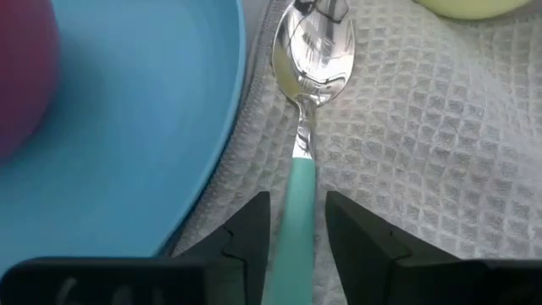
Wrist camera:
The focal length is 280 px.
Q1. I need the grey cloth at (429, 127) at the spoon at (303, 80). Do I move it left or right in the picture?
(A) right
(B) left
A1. B

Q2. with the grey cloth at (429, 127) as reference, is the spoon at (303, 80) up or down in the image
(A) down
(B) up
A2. B

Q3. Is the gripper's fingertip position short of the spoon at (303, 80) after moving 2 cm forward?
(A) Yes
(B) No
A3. A

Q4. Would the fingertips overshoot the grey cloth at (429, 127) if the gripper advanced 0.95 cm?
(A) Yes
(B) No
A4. B

